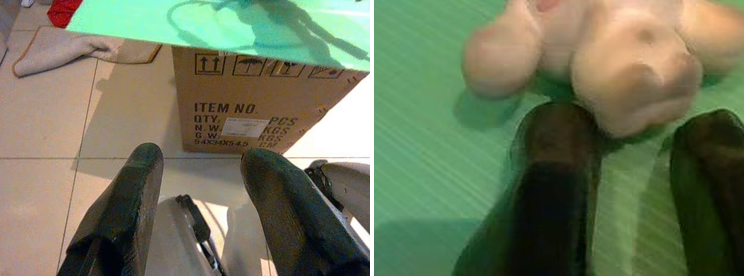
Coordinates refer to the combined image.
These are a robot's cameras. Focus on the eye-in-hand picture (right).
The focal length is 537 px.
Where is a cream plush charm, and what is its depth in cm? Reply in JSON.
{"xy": [609, 39], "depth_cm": 9.9}
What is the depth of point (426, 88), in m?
0.120
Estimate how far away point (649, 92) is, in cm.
9.4
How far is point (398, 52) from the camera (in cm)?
12.8
